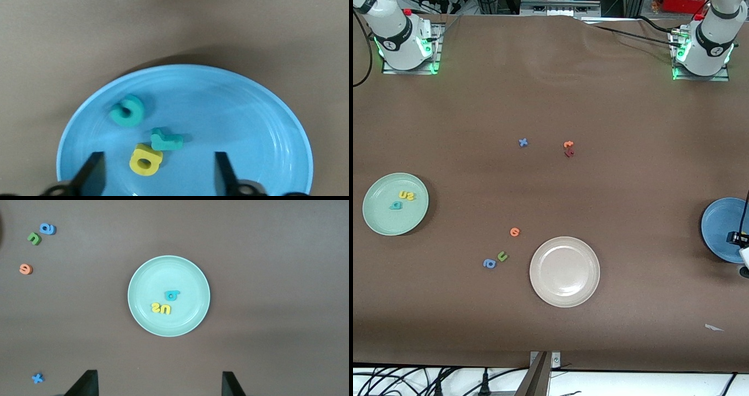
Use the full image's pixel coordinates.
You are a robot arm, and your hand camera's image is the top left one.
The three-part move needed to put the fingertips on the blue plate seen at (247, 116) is 6.5 cm right, 2.0 cm up and 3.7 cm forward.
